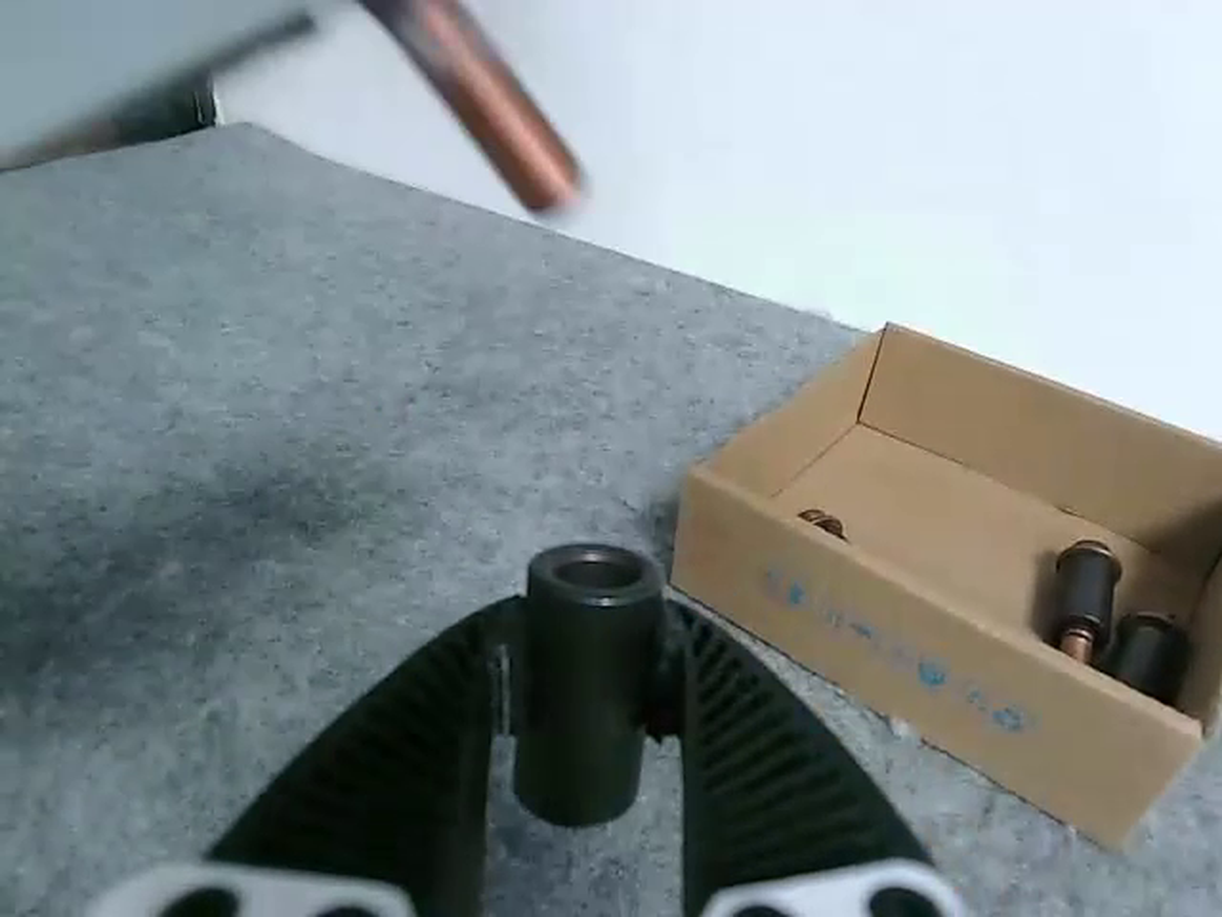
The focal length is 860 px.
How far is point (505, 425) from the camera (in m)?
0.37
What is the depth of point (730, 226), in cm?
49.6
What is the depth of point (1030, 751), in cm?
23.3
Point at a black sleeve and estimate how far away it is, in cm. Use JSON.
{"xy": [589, 660], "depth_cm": 11.7}
